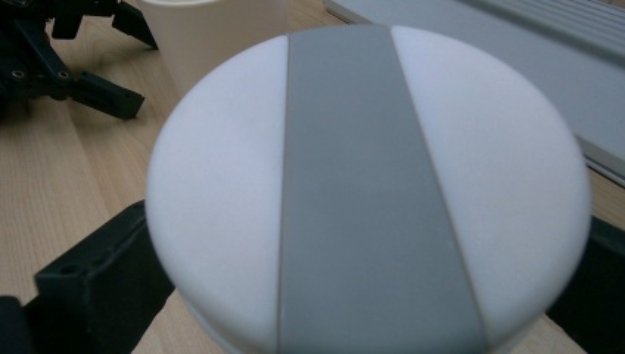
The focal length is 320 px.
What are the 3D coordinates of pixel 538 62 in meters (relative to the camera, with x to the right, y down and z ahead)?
(0.158, -0.079, 0.221)

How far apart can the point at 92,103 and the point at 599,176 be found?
320 millimetres

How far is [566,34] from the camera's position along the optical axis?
237 mm

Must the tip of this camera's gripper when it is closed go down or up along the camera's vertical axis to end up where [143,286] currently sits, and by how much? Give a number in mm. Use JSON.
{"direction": "down", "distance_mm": 17}

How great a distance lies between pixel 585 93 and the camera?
200 mm

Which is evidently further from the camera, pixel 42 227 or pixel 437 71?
pixel 42 227

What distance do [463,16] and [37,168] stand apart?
1.110 feet

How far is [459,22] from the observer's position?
10.17 inches

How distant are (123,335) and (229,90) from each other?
5.4cm

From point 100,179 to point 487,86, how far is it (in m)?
0.224

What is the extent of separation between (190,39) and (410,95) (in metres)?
0.137

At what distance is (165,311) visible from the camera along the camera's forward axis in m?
0.155

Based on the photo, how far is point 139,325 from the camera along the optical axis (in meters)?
0.067

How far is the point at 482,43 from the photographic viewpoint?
0.239 m

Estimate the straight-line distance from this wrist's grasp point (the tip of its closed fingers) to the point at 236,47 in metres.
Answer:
0.108

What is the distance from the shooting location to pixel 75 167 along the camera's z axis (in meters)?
0.214

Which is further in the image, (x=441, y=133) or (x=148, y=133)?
(x=148, y=133)

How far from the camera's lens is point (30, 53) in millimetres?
197

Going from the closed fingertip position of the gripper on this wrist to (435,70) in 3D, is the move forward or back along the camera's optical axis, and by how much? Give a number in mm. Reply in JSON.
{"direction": "back", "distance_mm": 43}

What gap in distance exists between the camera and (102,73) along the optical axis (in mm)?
282

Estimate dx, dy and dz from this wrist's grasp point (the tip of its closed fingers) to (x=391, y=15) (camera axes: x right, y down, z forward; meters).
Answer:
(0.059, -0.144, 0.160)

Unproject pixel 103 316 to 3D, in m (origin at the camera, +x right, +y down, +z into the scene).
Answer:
(-0.037, 0.025, 0.057)

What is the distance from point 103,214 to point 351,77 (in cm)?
18.5

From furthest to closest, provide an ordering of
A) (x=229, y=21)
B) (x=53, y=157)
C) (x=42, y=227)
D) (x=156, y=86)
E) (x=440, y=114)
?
(x=156, y=86) > (x=53, y=157) > (x=42, y=227) > (x=229, y=21) > (x=440, y=114)

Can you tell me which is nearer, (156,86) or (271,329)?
(271,329)

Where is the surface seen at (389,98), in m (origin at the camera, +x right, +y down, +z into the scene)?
(0.016, -0.016, 0.065)

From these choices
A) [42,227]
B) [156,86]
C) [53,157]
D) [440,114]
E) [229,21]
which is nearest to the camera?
[440,114]
